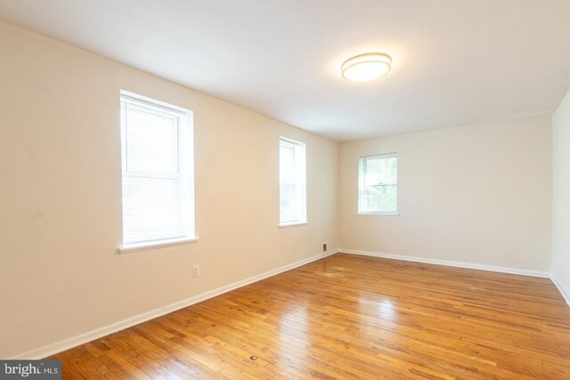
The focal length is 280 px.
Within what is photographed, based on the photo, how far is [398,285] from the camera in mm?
3793

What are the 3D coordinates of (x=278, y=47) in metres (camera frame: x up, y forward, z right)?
(1.17, 2.30, -0.05)

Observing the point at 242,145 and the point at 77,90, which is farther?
the point at 242,145

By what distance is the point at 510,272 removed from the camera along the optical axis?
14.3 feet

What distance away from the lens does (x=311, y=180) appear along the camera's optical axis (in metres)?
5.28

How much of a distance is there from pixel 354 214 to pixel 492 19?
4378 millimetres

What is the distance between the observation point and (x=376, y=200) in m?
5.73

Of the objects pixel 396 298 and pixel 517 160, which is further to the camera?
pixel 517 160

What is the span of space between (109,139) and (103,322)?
1603 mm

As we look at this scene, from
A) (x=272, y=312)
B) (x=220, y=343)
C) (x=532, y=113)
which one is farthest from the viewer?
(x=532, y=113)

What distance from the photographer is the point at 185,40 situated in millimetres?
2193

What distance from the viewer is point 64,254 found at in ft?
7.27

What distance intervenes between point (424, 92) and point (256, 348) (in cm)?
318

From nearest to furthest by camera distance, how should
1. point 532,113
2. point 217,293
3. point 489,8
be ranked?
point 489,8
point 217,293
point 532,113

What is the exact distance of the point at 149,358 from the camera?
6.81 feet

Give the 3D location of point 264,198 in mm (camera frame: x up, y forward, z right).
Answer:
(-121, 4223, -302)

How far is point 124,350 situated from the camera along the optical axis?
7.14 ft

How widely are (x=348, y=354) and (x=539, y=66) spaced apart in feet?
10.1

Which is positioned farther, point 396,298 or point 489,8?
point 396,298

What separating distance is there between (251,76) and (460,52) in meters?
1.88

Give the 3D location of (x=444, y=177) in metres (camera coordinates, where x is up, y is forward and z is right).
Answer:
(0.22, 4.91, 2.81)

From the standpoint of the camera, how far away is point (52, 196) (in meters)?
2.16

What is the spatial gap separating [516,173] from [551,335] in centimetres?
276
